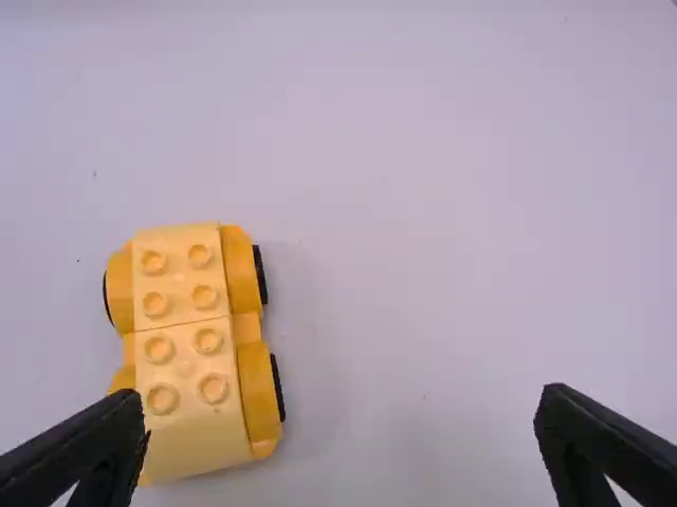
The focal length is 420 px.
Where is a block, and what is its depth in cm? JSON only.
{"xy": [177, 261], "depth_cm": 15.2}
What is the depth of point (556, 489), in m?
0.09
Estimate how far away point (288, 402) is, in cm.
17.4
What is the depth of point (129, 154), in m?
0.22
